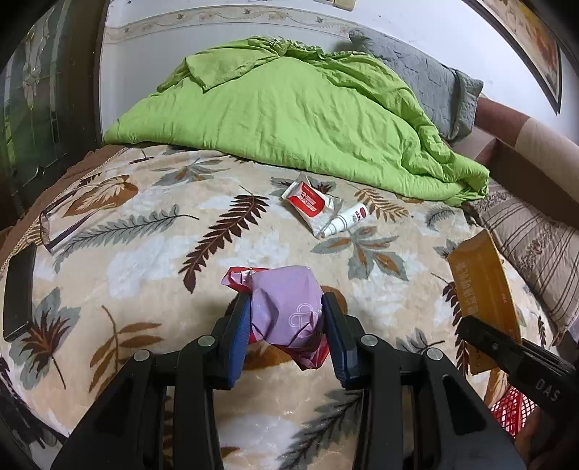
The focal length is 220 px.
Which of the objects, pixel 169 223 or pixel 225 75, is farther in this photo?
pixel 225 75

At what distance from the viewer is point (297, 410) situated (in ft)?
0.48

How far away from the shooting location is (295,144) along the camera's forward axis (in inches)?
20.23

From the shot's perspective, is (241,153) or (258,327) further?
(241,153)

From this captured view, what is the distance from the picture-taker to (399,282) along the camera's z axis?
0.952ft

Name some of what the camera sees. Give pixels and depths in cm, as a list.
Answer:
- crumpled lilac wrapper (286, 307): 10.6 cm

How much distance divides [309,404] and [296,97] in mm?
672

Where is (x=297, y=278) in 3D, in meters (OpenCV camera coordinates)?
(0.005, 0.020, 0.118)

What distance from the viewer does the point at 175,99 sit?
46.6 cm

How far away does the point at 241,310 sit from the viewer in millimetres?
101

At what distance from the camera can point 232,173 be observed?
44.6 cm

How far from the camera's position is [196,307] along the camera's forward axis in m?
0.20

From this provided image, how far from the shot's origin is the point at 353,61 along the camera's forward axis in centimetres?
60.0

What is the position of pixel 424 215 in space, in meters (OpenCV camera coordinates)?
(0.356, -0.067, 0.502)

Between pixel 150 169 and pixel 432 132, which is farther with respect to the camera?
pixel 432 132

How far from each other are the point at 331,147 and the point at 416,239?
33.7 centimetres

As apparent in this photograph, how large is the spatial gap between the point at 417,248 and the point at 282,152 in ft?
1.22

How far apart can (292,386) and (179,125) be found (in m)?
0.59
